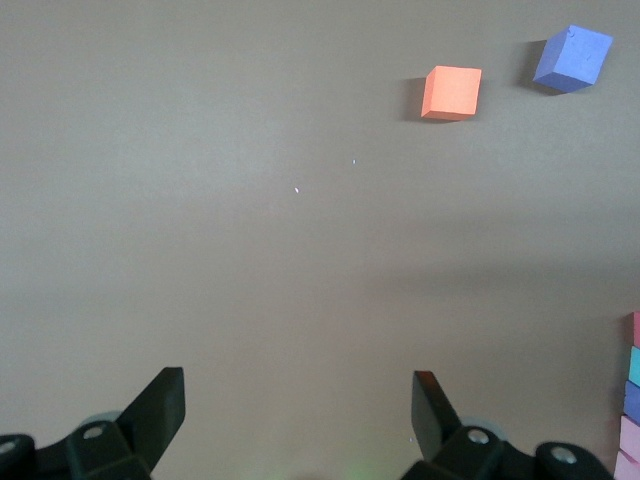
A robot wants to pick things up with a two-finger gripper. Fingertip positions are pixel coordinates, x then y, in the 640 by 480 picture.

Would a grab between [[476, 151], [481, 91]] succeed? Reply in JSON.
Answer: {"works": false, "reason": "slips"}

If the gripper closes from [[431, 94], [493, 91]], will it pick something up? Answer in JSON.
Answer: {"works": false, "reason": "finger_hits_object"}

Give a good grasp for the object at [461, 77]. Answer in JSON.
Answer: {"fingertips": [[441, 125], [456, 64]]}

